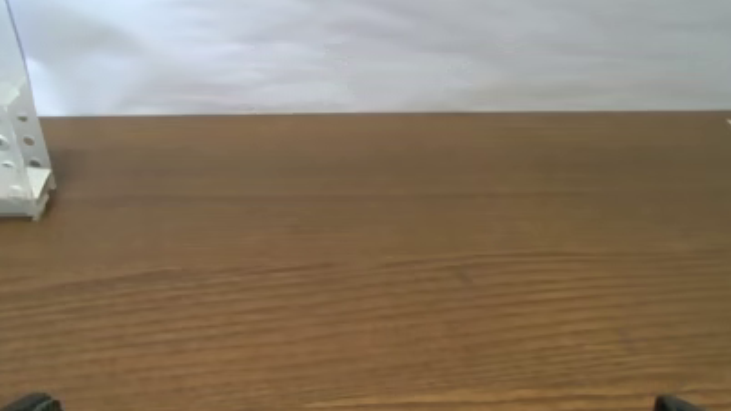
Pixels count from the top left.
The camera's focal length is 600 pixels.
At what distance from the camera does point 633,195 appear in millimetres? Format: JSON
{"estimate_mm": 521}

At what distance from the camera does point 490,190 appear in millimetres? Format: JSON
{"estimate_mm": 514}

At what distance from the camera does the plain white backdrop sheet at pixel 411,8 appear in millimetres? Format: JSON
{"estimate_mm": 594}

